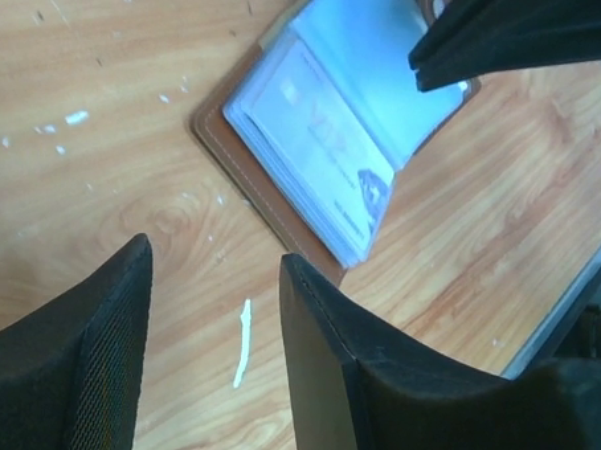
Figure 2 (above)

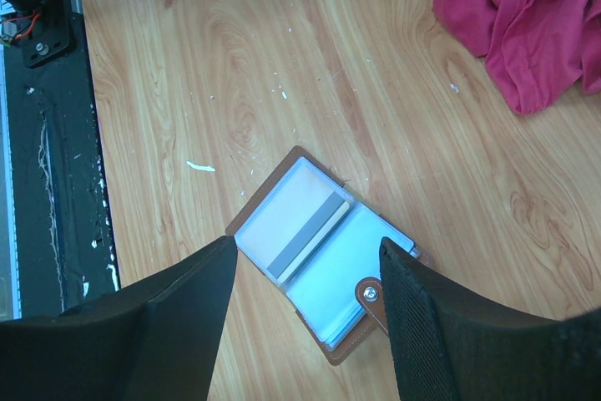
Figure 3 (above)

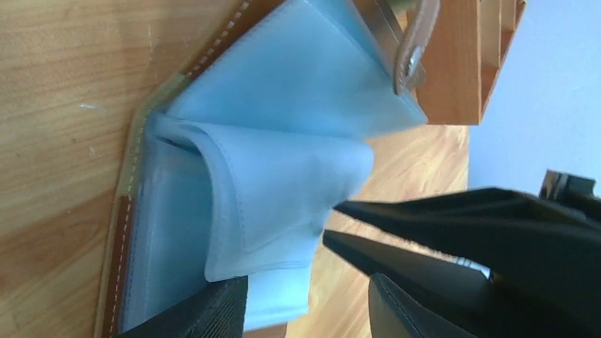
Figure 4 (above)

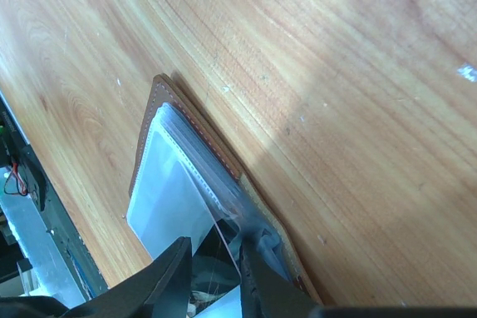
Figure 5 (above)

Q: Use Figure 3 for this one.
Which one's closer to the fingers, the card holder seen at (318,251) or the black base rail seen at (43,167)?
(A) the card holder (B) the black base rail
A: A
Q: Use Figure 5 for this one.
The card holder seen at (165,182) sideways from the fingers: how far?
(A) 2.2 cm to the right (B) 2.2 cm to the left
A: B
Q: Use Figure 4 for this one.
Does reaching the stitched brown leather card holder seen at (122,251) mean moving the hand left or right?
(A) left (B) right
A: A
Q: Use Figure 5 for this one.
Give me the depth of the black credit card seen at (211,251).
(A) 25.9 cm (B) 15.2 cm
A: B
